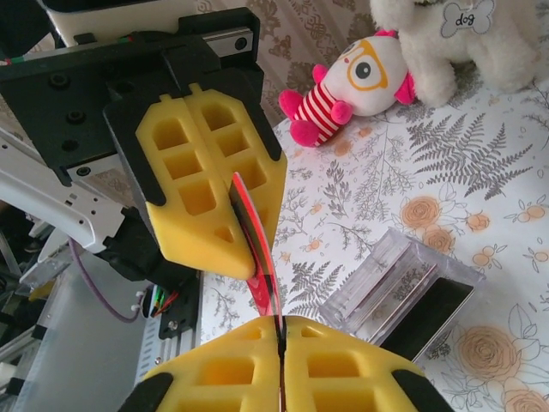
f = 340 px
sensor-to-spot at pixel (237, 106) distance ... 120 mm
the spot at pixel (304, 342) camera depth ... 74 mm
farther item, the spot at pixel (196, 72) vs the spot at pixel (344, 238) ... The spot at pixel (344, 238)
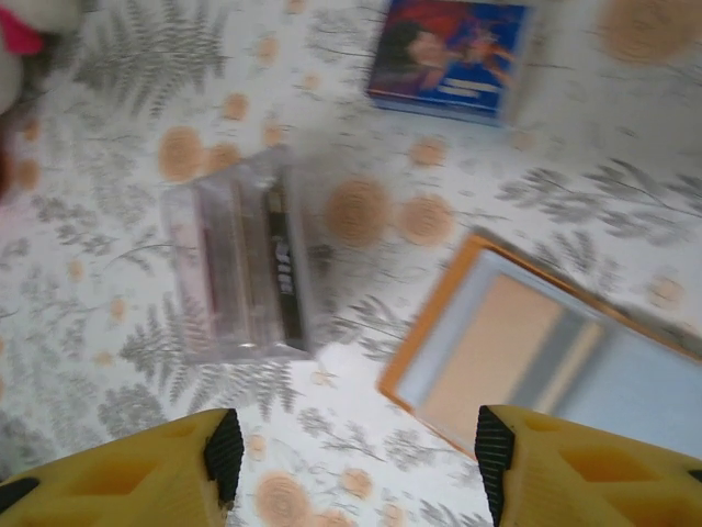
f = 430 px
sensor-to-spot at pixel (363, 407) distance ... 255 mm
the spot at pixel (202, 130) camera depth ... 301 mm
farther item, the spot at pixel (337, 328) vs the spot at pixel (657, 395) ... The spot at pixel (337, 328)
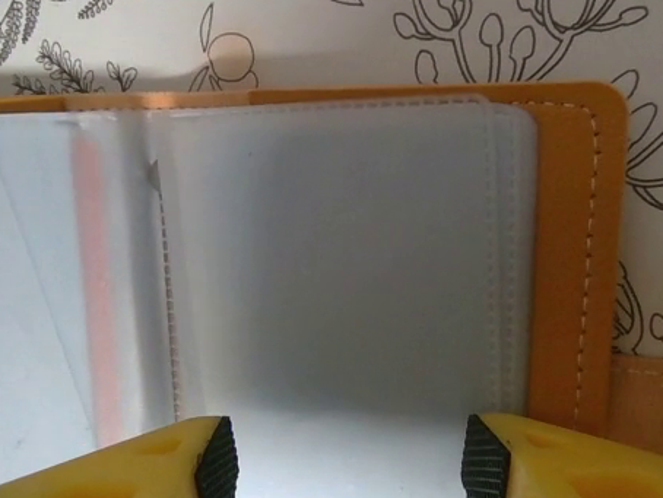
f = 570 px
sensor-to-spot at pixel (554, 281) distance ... 84 mm
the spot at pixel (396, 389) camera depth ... 96 mm
